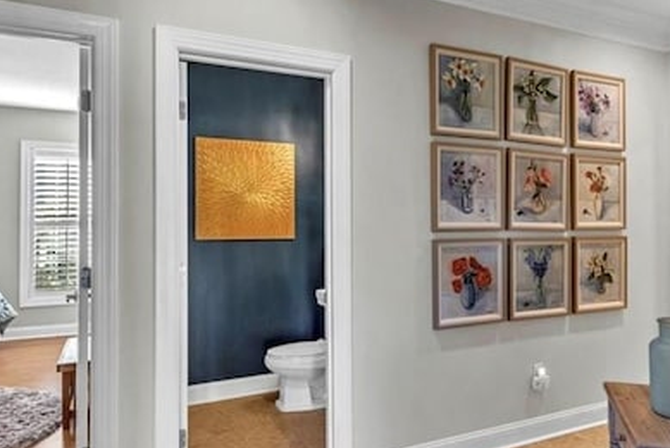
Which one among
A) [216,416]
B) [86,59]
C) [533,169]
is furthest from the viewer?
[216,416]

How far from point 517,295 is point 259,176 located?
2.09 meters

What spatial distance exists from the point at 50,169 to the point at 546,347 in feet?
18.7

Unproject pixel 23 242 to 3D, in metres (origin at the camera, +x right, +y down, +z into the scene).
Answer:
(-3.50, 0.20, 6.11)

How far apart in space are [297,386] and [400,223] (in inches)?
63.9

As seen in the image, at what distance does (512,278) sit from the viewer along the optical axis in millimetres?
2962

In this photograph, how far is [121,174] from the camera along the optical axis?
2.14m

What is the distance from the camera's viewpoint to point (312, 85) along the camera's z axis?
13.7 feet

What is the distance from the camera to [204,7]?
2.28 m

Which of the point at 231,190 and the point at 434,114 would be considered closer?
the point at 434,114

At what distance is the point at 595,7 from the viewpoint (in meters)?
3.13

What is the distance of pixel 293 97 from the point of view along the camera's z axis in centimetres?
417

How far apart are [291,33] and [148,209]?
102 cm

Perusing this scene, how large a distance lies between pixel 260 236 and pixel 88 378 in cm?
200

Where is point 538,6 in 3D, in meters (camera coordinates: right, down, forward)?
(1.19, -1.27, 3.01)

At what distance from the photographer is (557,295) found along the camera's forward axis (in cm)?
311

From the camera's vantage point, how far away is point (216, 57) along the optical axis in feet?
7.59

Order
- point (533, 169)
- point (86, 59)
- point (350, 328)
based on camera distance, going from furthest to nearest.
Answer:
point (533, 169)
point (350, 328)
point (86, 59)

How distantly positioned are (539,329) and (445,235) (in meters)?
0.90

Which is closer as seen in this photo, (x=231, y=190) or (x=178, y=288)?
(x=178, y=288)

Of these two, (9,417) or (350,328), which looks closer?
(350,328)

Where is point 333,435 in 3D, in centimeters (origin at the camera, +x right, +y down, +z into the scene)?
(0, 102, 256)

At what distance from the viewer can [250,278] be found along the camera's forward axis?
13.5 feet
